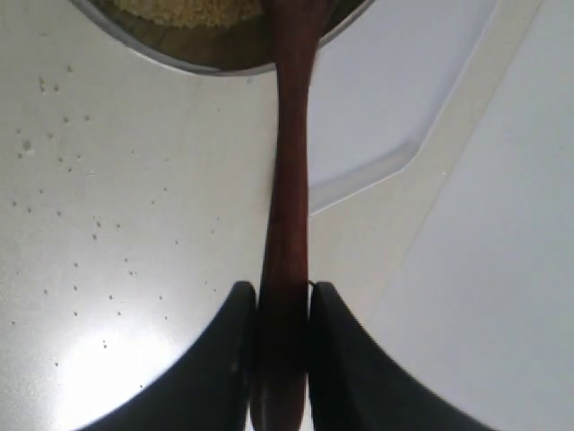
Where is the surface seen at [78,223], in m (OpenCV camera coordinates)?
(-0.105, 0.013, 0.226)

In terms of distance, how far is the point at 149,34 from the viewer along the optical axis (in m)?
0.120

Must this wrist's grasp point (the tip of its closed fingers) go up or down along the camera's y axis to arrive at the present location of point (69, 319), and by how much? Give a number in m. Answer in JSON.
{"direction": "down", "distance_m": 0.042}

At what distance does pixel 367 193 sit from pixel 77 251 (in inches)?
11.71

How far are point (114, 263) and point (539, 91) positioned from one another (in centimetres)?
45.1

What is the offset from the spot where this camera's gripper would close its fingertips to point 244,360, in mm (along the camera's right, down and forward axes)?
(-7, -1, -37)

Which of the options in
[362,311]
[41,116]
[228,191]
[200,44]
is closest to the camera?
[200,44]

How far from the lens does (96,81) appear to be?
18.3 cm

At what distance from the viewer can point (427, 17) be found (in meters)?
0.314

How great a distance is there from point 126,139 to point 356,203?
0.956ft

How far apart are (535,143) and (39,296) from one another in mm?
498

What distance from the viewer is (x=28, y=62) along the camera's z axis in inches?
6.33

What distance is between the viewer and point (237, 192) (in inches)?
11.85

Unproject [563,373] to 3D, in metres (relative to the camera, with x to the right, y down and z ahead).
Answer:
(0.363, 0.231, 0.581)

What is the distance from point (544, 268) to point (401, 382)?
0.563m

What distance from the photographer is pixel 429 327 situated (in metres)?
0.771

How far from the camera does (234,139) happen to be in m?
0.264

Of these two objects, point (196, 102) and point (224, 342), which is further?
point (196, 102)

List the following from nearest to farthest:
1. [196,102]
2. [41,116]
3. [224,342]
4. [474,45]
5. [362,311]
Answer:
[224,342] < [41,116] < [196,102] < [474,45] < [362,311]

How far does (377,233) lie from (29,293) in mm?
421

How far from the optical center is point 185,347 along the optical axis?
40.9cm

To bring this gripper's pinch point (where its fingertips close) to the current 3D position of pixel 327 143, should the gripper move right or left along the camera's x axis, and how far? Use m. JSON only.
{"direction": "right", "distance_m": 0.033}

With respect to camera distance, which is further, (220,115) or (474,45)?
(474,45)

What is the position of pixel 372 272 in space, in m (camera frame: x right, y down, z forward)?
(0.135, 0.116, 0.683)

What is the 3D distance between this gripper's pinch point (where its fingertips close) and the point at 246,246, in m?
0.242

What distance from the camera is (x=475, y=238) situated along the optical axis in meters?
0.616

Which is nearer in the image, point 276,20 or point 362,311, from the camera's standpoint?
point 276,20
